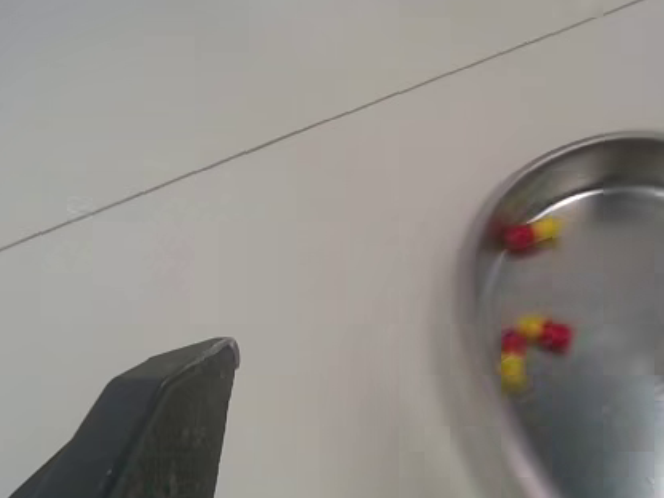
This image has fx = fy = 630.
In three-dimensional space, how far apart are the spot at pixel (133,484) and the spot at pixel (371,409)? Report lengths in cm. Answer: Roughly 13.8cm
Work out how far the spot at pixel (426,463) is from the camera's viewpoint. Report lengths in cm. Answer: Roughly 18.0cm
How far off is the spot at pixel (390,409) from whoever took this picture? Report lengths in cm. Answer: Roughly 19.4cm
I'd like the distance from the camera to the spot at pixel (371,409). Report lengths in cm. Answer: Roughly 19.5cm
